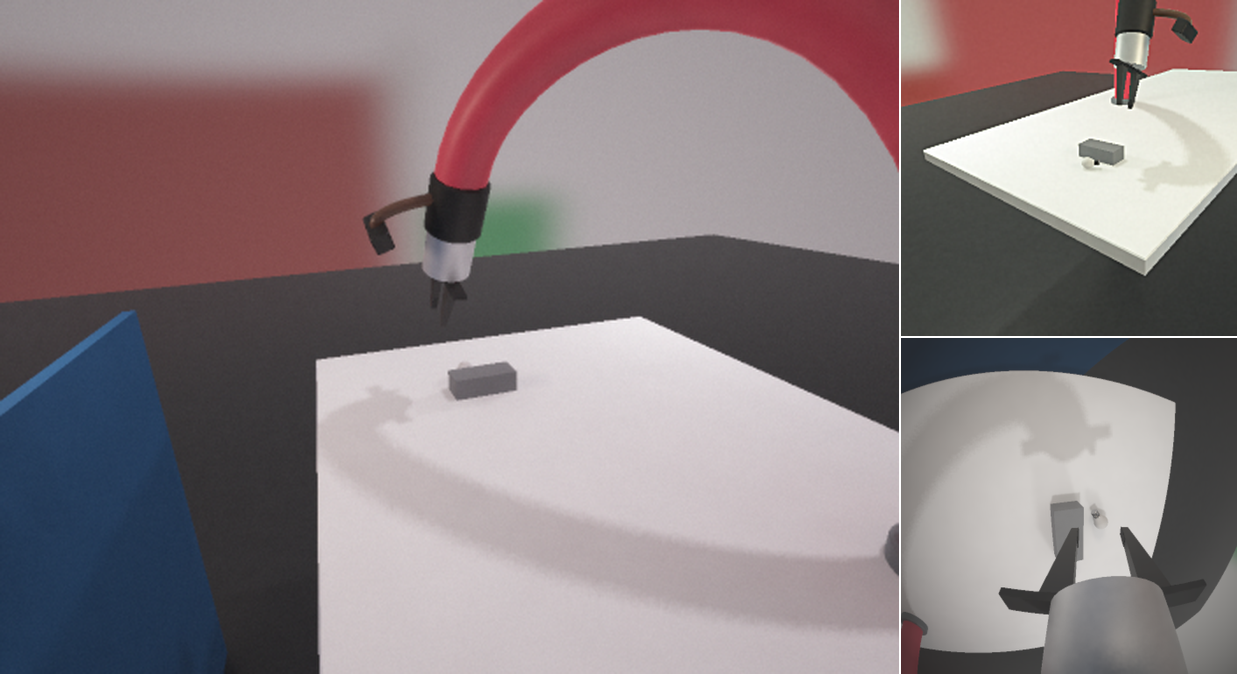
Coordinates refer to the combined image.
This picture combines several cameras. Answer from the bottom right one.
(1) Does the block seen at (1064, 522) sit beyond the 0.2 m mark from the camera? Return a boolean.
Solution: True
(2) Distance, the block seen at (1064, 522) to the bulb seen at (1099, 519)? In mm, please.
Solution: Approximately 63 mm
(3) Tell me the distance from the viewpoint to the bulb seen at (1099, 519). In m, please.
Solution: Approximately 0.275 m
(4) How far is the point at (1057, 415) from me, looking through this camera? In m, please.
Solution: Approximately 0.218 m
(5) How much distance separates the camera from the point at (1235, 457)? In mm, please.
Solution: Approximately 1421 mm
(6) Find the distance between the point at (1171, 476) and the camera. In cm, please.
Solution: Approximately 115.6 cm
